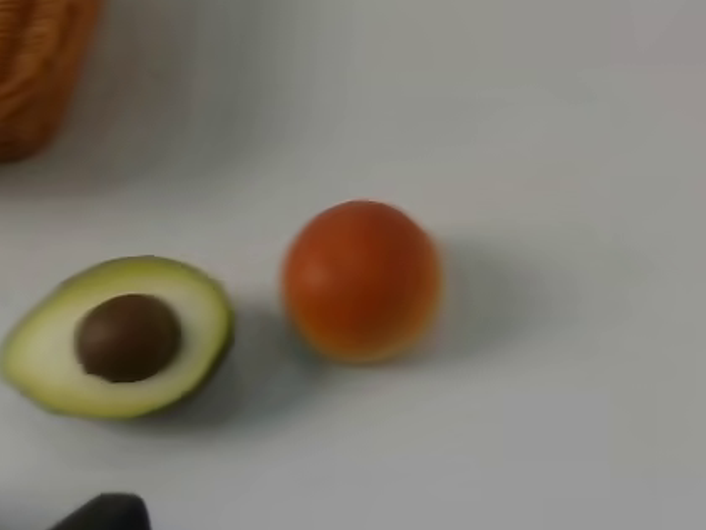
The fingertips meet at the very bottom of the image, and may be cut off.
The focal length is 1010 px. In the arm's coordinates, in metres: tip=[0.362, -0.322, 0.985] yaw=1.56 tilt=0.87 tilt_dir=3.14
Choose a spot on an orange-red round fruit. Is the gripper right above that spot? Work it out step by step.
Orange-red round fruit: pixel (361, 280)
Where the gripper would land: below the picture
Offset right in the picture ~ -0.060 m
Offset up in the picture ~ 0.145 m
Picture right, in the arm's axes = (cos(yaw), sin(yaw)) = (cos(1.56), sin(1.56)) = (0.011, 1.000)
Picture up, in the arm's axes = (-sin(yaw), cos(yaw)) = (-1.000, 0.011)
Move = offset right * picture right + offset up * picture up = -0.060 * (0.011, 1.000) + 0.145 * (-1.000, 0.011) = (-0.146, -0.058) m
Goal = tip + move = (0.362, -0.322) + (-0.146, -0.058) = (0.216, -0.380) m
Length of the move = sqrt((-0.146)**2 + (-0.058)**2) = 0.157 m
Lined up (within 0.02 m)? 0.157 >= 0.02, so no
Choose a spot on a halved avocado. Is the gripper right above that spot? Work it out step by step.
Halved avocado: pixel (118, 337)
Where the gripper would land: below the picture
Offset right in the picture ~ -0.149 m
Offset up in the picture ~ 0.123 m
Picture right, in the arm's axes = (cos(yaw), sin(yaw)) = (cos(1.56), sin(1.56)) = (0.011, 1.000)
Picture up, in the arm's axes = (-sin(yaw), cos(yaw)) = (-1.000, 0.011)
Move = offset right * picture right + offset up * picture up = -0.149 * (0.011, 1.000) + 0.123 * (-1.000, 0.011) = (-0.125, -0.148) m
Goal = tip + move = (0.362, -0.322) + (-0.125, -0.148) = (0.237, -0.470) m
Length of the move = sqrt((-0.125)**2 + (-0.148)**2) = 0.194 m
Lined up (within 0.02 m)? 0.194 >= 0.02, so no
